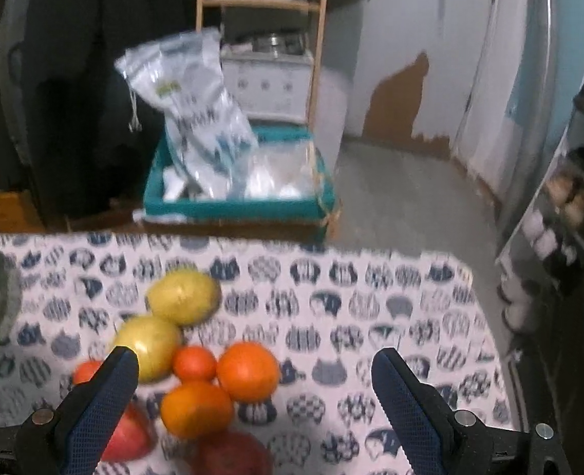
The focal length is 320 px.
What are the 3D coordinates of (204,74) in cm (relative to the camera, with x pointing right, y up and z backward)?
(-16.9, 33.9, -57.2)

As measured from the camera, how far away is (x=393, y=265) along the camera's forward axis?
0.429 metres

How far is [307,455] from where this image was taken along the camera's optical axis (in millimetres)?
253

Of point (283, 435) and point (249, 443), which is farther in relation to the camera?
point (283, 435)

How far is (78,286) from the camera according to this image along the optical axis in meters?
0.335

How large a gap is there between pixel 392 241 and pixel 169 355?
967 millimetres

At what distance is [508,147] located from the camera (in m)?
1.310

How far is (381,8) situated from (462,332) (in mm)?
1476

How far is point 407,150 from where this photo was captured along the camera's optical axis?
171.0 cm

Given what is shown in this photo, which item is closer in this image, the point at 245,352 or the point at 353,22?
the point at 245,352

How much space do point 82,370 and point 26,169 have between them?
2.025 feet

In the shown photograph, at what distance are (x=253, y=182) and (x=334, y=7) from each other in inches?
22.94

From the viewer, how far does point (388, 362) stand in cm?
10.0

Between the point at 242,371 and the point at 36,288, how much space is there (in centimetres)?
30.3

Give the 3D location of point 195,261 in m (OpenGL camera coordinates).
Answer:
(-0.124, -0.030, -0.393)

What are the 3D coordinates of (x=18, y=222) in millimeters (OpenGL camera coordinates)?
(-880, 73, -747)

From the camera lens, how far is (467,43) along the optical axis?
1253 millimetres

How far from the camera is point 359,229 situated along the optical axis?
1.134 metres

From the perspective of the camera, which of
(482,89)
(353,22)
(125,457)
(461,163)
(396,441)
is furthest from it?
(461,163)

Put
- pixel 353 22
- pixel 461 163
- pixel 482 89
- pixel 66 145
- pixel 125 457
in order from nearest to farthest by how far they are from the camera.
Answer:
pixel 125 457, pixel 66 145, pixel 353 22, pixel 482 89, pixel 461 163

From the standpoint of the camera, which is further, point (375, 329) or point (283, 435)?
point (375, 329)

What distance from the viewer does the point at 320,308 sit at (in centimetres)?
38.2

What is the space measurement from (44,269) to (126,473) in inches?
11.93
